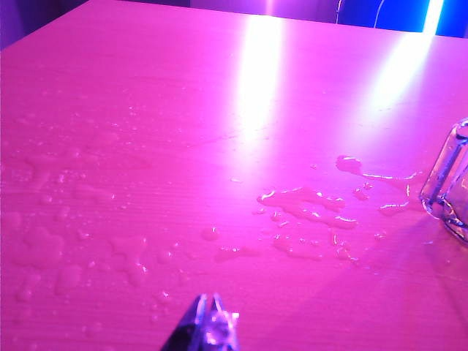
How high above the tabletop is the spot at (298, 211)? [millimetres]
0 mm
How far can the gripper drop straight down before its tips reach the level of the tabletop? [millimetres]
113 mm
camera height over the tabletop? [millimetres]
203 mm
